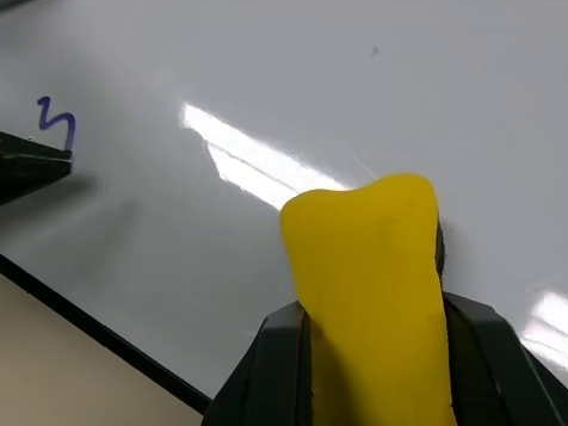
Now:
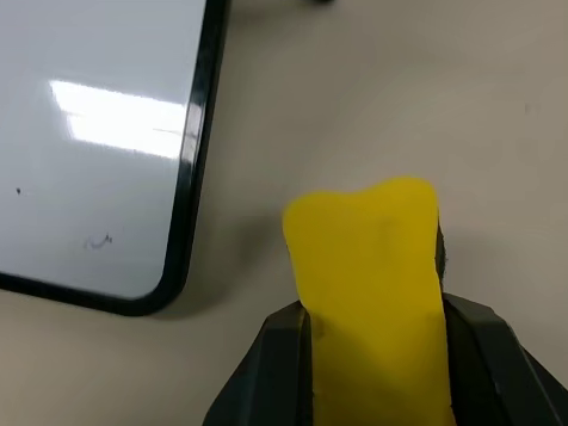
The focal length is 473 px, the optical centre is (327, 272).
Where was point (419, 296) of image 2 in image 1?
moved
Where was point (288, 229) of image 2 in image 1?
moved
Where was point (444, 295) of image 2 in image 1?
on the gripper
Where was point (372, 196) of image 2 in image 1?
moved
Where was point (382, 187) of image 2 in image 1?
moved
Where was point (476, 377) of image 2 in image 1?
on the gripper
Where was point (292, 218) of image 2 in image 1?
moved
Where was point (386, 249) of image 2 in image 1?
moved
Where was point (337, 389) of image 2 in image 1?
moved
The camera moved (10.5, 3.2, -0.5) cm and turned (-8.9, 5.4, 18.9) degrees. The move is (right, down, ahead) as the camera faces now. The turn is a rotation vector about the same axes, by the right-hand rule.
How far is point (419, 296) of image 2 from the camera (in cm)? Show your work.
Same point in image 1: it moved, so can't triangulate
Depth ≈ 9.0 cm
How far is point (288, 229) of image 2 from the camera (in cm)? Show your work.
Same point in image 1: it moved, so can't triangulate
Depth ≈ 9.7 cm
